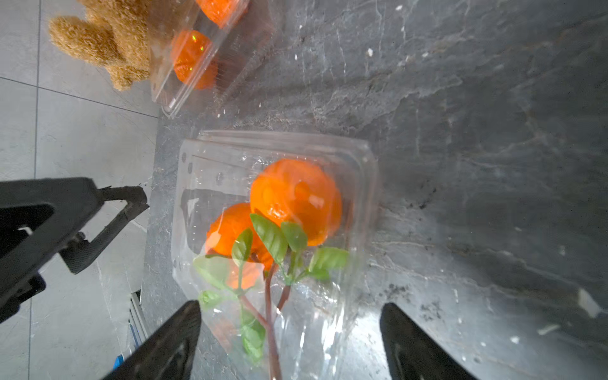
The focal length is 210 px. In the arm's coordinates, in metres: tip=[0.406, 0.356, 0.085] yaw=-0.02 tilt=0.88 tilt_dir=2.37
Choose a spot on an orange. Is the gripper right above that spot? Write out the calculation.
Orange: at (184, 57)
Going straight down, the gripper lands at: (360, 277)
Gap right in the image ~ -0.161 m
Gap up in the image ~ 0.193 m
Image right, in the arm's axes = (cos(yaw), sin(yaw)) = (cos(-0.02), sin(-0.02)) = (1.000, -0.020)
Image up, in the arm's axes = (-sin(yaw), cos(yaw)) = (0.020, 1.000)
Move = gap right * image right + gap up * image up = -0.161 * (1.000, -0.020) + 0.193 * (0.020, 1.000) = (-0.157, 0.196) m
Goal = tip + move = (0.406, 0.356) + (-0.157, 0.196) = (0.249, 0.552) m
Distance to move = sqrt((-0.157)**2 + 0.196**2) = 0.251 m
Lined up (within 0.02 m)? 0.251 >= 0.02, so no
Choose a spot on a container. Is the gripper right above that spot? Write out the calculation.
Container: at (207, 186)
Going straight down, the gripper lands at: (360, 277)
Gap right in the image ~ -0.217 m
Gap up in the image ~ 0.074 m
Image right, in the arm's axes = (cos(yaw), sin(yaw)) = (cos(-0.02), sin(-0.02)) = (1.000, -0.020)
Image up, in the arm's axes = (-sin(yaw), cos(yaw)) = (0.020, 1.000)
Move = gap right * image right + gap up * image up = -0.217 * (1.000, -0.020) + 0.074 * (0.020, 1.000) = (-0.216, 0.078) m
Goal = tip + move = (0.406, 0.356) + (-0.216, 0.078) = (0.190, 0.434) m
Distance to move = sqrt((-0.216)**2 + 0.078**2) = 0.230 m
Lined up (within 0.02 m)? 0.230 >= 0.02, so no
